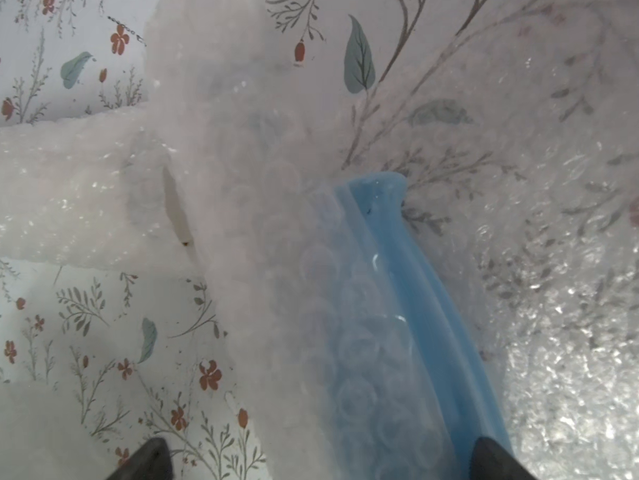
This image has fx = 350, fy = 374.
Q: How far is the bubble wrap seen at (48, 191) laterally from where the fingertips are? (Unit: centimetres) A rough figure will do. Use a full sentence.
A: In the left-right direction, the bubble wrap seen at (48, 191) is displaced from the claw by 12 cm left.
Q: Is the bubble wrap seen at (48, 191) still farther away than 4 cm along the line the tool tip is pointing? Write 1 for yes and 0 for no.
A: 1
